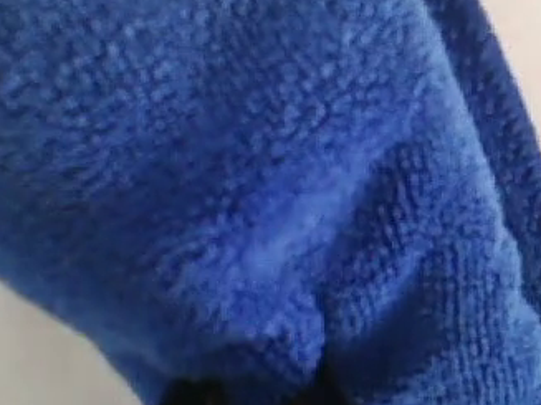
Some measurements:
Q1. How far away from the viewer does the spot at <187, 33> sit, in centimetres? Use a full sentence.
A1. Measured from the camera, the spot at <187, 33> is 10.8 centimetres away.

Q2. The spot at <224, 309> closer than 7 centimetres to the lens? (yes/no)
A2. No.

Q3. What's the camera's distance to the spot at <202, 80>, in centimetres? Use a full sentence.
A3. The depth of the spot at <202, 80> is 10.8 centimetres.

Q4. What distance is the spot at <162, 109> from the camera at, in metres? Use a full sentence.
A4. The z-distance from the camera to the spot at <162, 109> is 0.106 metres.

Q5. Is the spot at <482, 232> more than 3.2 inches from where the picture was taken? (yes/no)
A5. Yes.

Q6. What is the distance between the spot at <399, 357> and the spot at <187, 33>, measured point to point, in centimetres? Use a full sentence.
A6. Measured point to point, the spot at <399, 357> and the spot at <187, 33> are 5.5 centimetres apart.

